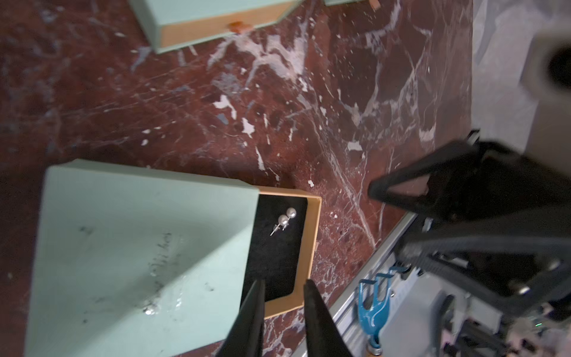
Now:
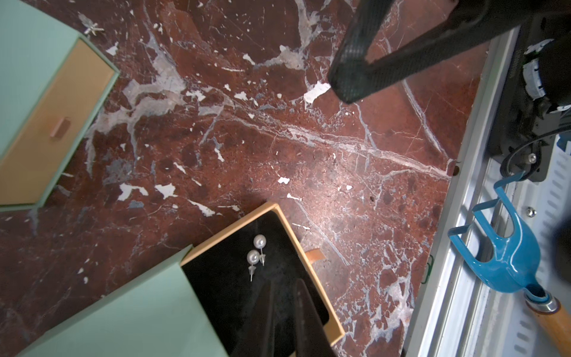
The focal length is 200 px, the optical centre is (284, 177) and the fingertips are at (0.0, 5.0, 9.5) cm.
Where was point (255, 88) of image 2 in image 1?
[332, 114]
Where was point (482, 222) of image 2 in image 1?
[376, 284]
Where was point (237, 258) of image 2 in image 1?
[271, 213]
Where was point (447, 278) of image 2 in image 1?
[343, 309]
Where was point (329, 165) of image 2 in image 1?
[335, 194]
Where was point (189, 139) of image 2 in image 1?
[282, 107]
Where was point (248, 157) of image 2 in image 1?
[303, 151]
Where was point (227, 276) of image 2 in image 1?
[261, 221]
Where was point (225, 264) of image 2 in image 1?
[265, 212]
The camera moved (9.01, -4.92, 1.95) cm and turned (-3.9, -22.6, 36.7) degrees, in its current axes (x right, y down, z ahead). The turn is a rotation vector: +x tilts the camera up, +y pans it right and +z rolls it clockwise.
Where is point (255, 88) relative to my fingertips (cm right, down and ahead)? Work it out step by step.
Match in image 1: (332, 114)
Lens distortion: small
Without the rotation = (332, 114) rotated by (3.9, 22.6, -36.7) degrees = (360, 43)
Shift in x = 360 - 255 = 105 px
Pixels from centre = 360 - 284 = 76 px
Depth = (focal length * move right - pixels from centre * move ahead) / shift = (200 * 9.01 - 76 * 1.95) / 105 = (1802 - 148.2) / 105 = 1653.8 / 105 = 15.8 cm
Right of the camera: about -2.2 cm
Down from the camera: about -6.6 cm
From the fingertips = (right, down, depth) - fingertips = (-2.2, -6.6, 15.8) - (0.0, 5.0, 9.5) = (-2.2, -11.6, 6.3) cm
Between the fingers? no
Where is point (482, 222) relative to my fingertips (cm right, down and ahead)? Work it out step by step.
Match in image 1: (376, 284)
Lens distortion: small, but non-square pixels can throw off triangulation
Estimated depth: about 18.1 cm
Right of the camera: about 18.0 cm
Down from the camera: about 3.8 cm
From the fingertips = (right, down, depth) - fingertips = (18.0, 3.8, 18.1) - (0.0, 5.0, 9.5) = (18.0, -1.2, 8.6) cm
Between the fingers? no
